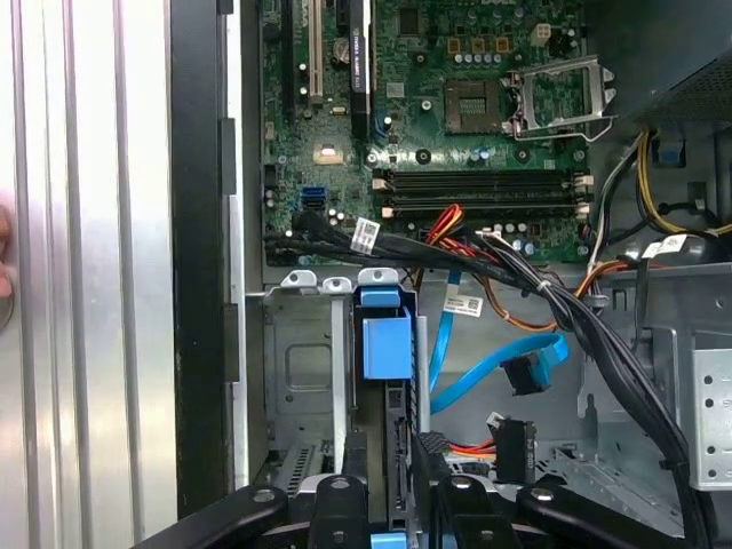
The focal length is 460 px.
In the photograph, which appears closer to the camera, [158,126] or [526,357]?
[526,357]

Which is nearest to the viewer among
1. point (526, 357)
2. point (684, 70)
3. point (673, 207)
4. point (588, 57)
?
point (526, 357)

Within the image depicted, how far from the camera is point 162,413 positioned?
351 mm

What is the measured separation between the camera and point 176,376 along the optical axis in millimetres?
178

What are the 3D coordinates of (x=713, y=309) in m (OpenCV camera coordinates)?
(0.175, 0.015, 0.225)

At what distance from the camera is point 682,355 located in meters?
0.247

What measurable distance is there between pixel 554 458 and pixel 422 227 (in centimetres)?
20.1

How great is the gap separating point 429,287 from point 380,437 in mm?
167

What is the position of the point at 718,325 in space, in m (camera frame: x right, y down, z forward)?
(0.176, 0.023, 0.222)

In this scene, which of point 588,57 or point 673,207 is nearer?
point 588,57

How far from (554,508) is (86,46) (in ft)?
1.432

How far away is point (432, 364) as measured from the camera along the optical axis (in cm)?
29.0

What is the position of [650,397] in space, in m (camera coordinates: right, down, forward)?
(0.150, 0.062, 0.236)

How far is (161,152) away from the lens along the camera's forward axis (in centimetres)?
35.7

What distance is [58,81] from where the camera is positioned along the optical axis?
0.355m

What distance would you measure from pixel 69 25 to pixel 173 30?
257 millimetres

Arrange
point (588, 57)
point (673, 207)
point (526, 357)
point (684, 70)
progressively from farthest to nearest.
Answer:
point (673, 207)
point (588, 57)
point (684, 70)
point (526, 357)

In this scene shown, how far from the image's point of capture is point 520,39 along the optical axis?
1.128ft

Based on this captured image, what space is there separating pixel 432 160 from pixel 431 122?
0.095ft

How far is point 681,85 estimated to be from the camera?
25.8 cm

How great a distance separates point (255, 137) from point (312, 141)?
42mm

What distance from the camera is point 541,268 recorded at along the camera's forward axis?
0.347m

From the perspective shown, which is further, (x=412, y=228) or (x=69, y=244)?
(x=69, y=244)
